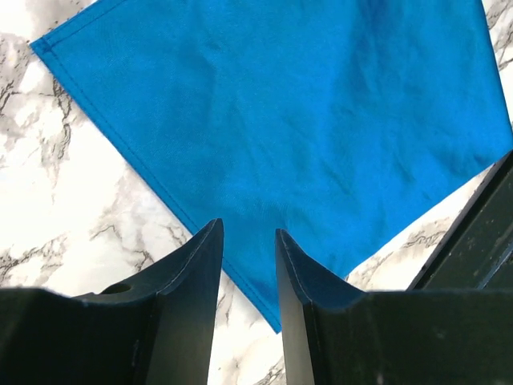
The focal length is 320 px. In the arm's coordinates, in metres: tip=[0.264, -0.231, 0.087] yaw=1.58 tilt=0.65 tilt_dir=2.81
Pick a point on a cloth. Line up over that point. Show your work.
Cloth: at (323, 120)
Where the gripper would land: (225, 199)
Error right in the picture ≈ 0.068 m
Error up in the picture ≈ 0.051 m
Picture right, in the arm's axes = (cos(yaw), sin(yaw)) = (cos(1.58), sin(1.58)) = (-0.009, 1.000)
Picture up, in the arm's axes = (-sin(yaw), cos(yaw)) = (-1.000, -0.009)
Move = error right × picture right + error up × picture up = 0.068 × (-0.009, 1.000) + 0.051 × (-1.000, -0.009) = (-0.052, 0.068) m
Target = tip + move = (0.264, -0.231) + (-0.052, 0.068) = (0.212, -0.163) m
Distance to move = √((-0.052)² + 0.068²) = 0.086 m
Lined up before moving (within 0.02 m)? 0.086 ≥ 0.02, so no
